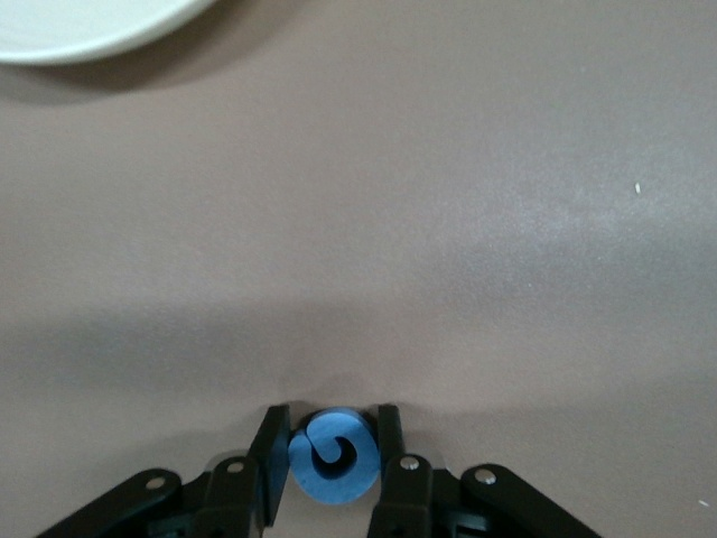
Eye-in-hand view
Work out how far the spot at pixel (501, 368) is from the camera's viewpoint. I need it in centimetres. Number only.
15.6
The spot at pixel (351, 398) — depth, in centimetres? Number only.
15.9
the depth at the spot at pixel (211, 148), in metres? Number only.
0.164
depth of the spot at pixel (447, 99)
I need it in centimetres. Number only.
16.0
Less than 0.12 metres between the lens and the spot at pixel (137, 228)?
No
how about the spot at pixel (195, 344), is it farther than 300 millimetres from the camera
No
